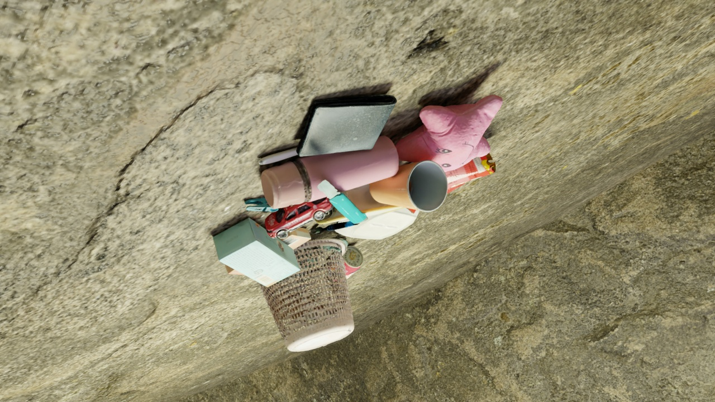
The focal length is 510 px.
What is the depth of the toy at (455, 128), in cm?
82.1
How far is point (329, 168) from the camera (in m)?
0.722
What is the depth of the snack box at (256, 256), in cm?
91.3
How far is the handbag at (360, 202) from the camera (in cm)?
95.2
